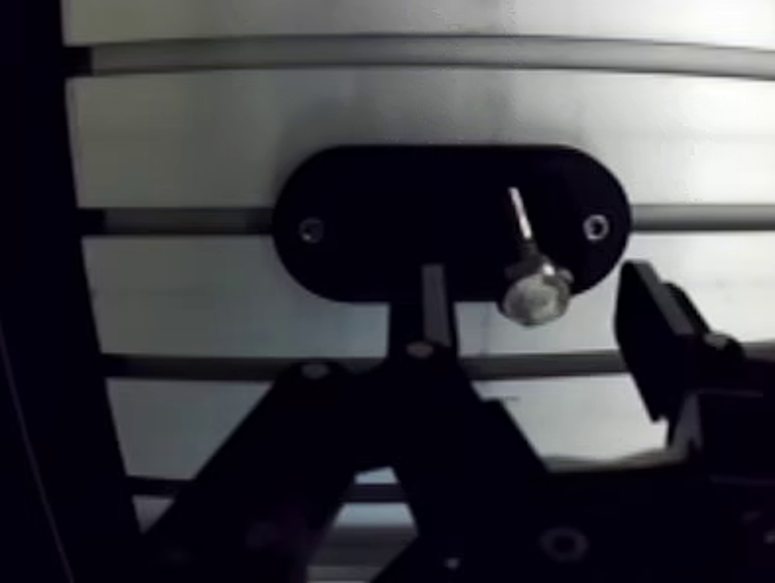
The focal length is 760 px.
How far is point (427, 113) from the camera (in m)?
0.216
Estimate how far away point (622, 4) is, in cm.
20.7
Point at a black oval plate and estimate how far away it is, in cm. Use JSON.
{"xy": [362, 227], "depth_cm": 21.1}
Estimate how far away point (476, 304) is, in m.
0.234
